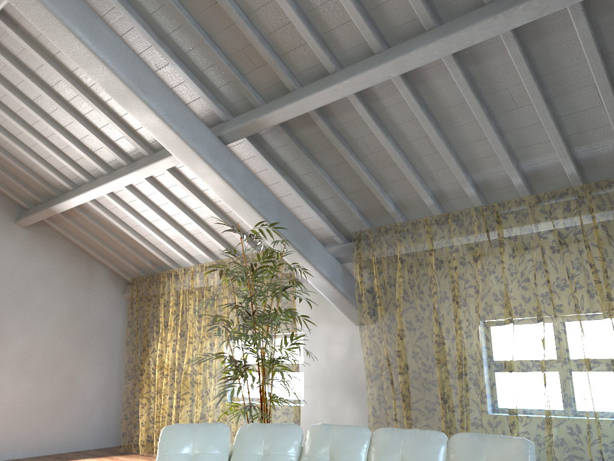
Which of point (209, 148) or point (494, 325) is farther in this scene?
point (494, 325)

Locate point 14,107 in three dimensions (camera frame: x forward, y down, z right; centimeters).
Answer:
(593, -138, -327)

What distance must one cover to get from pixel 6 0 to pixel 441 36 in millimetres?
3157

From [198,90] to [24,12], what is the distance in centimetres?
146

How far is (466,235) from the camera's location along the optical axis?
10964 millimetres

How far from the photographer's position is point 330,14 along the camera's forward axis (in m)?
3.91

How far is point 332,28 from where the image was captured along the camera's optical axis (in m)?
4.00

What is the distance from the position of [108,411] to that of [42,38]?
18.9ft

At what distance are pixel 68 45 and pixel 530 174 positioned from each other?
3922 mm

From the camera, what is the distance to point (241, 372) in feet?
14.8

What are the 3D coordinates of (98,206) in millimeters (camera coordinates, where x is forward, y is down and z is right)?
(7112, -325, -2787)

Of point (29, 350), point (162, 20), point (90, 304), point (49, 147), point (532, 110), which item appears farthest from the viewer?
point (90, 304)

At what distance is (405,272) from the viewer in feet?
38.2

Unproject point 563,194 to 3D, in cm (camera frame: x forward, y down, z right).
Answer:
(998, -67, 482)

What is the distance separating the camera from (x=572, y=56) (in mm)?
3648

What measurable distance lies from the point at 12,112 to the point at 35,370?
3.74m

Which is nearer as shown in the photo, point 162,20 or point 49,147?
point 162,20

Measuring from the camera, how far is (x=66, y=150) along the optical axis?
6.34 meters

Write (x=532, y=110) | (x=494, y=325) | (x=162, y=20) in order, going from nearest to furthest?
(x=532, y=110) → (x=162, y=20) → (x=494, y=325)

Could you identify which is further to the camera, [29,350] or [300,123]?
[29,350]

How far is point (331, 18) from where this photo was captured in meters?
3.93

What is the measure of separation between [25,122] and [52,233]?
2.49 meters

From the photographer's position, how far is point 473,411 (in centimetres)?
1019
